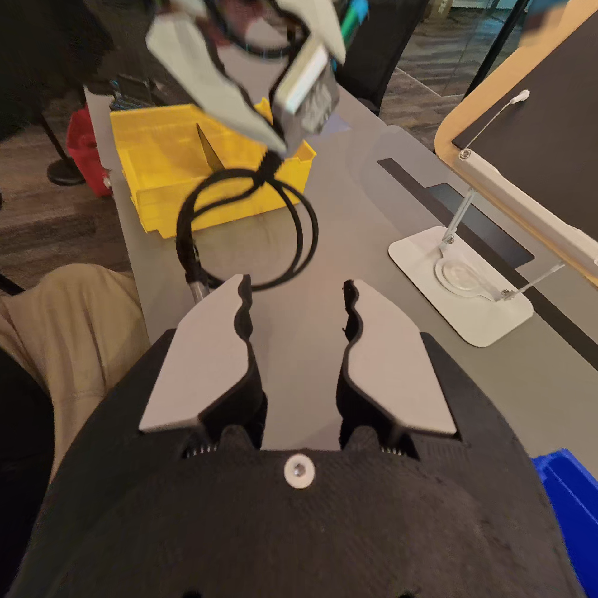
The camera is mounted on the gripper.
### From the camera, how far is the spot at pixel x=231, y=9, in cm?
17.0

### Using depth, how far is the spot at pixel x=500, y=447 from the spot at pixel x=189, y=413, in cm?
7.4

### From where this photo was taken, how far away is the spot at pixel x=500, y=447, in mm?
57

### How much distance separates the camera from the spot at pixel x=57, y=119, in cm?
169.9

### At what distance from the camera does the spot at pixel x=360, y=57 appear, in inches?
41.7

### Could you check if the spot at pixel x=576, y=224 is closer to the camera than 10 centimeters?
Nope

